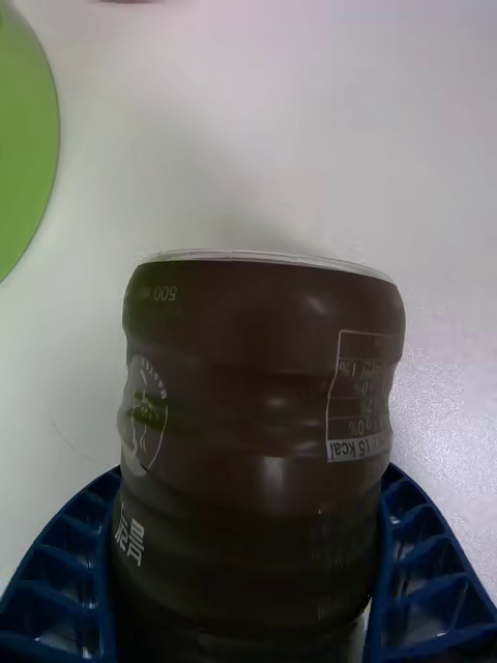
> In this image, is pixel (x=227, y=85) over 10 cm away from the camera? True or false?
True.
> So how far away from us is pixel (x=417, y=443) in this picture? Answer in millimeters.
Maybe 125 mm.
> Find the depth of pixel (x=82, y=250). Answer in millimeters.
Estimated at 151 mm.
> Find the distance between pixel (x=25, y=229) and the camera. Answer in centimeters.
15.0 cm.
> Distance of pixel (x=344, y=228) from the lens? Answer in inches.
The depth is 5.1 in.
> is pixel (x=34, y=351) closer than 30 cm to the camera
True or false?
True.
